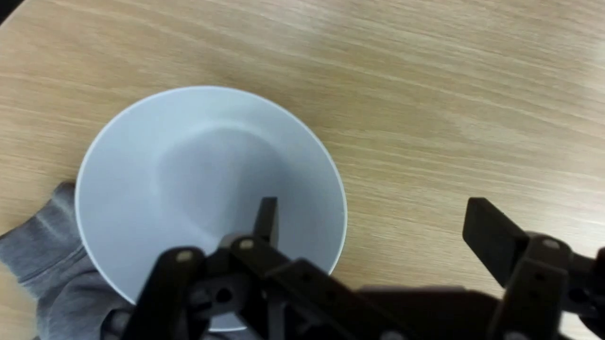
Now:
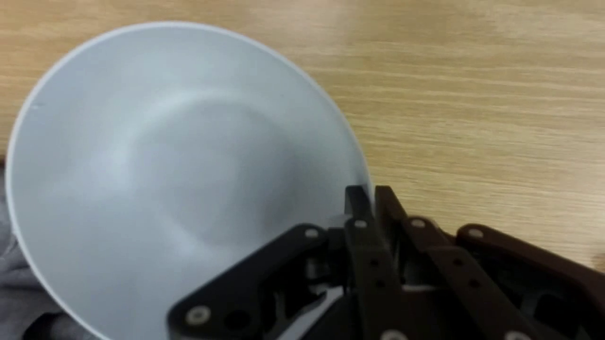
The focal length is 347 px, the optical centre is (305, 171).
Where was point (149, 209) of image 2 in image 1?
[197, 234]
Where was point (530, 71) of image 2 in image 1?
[480, 162]
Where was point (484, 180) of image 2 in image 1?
[442, 231]
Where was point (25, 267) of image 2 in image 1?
[92, 270]
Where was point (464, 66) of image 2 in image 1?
[437, 154]
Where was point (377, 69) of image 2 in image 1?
[378, 149]
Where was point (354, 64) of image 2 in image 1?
[363, 144]
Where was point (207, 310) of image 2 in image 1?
on the gripper
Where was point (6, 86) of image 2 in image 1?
[90, 128]
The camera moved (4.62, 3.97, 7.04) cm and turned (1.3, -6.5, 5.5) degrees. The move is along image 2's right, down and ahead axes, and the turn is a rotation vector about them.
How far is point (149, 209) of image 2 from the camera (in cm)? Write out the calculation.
Same point in image 1: (197, 234)
Lens distortion: small
Without the rotation = (197, 234) rotated by (-1.3, 6.5, -5.5) degrees = (245, 248)
Shift in x = 245 - 149 = 96 px
Pixels from centre = 245 - 305 = -60 px
Depth = (focal length * move right - pixels from centre * move ahead) / shift = (347 * 4.62 - (-60) * 7.04) / 96 = (1603.14 - (-422.4)) / 96 = 2025.54 / 96 = 21.1 cm
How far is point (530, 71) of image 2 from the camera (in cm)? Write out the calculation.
Same point in image 1: (480, 162)
Lens distortion: small
Without the rotation = (480, 162) rotated by (-1.3, 6.5, -5.5) degrees = (531, 150)
Shift in y = 150 - 71 = 79 px
Pixels from centre = 150 - 171 = -21 px
Depth = (focal length * move down - pixels from centre * move ahead) / shift = (347 * 3.97 - (-21) * 7.04) / 79 = (1377.59 - (-147.84)) / 79 = 1525.43 / 79 = 19.3 cm
